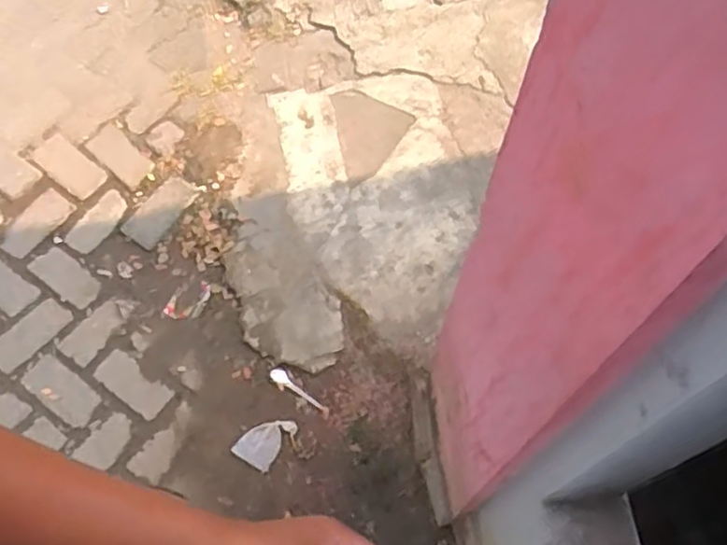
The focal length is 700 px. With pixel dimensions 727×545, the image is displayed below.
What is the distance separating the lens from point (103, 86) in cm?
194.0

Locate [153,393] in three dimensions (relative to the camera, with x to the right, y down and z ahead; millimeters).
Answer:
(-475, 274, 1574)

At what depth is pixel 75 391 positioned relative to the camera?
1.57 meters

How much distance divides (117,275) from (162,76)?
0.61 m

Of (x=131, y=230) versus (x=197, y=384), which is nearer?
(x=197, y=384)

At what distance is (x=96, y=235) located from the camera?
1.76 m

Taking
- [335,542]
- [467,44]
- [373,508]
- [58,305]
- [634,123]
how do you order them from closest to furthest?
[634,123], [335,542], [373,508], [58,305], [467,44]

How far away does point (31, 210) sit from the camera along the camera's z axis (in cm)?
176.8

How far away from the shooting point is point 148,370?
161.2 centimetres

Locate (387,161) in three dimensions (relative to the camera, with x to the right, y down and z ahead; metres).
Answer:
(0.061, -0.281, 1.767)

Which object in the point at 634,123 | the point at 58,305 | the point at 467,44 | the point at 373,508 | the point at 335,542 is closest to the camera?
the point at 634,123

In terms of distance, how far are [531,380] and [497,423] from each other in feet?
0.57

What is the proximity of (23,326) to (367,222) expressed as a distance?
0.85 metres

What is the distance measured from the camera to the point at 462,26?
6.396ft

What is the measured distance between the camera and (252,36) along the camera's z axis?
2.03m

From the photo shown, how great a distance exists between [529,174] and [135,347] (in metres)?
1.22

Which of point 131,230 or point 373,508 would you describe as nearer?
point 373,508

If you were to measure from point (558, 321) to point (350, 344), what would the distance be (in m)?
0.97

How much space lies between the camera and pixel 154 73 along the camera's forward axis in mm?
1958

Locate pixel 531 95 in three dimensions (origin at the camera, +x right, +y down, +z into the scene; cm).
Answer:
(15.5, -16.4, 64.4)

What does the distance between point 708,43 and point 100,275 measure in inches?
62.49

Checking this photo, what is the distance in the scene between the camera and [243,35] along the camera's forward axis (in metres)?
2.04

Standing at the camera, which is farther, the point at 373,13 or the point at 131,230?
the point at 373,13
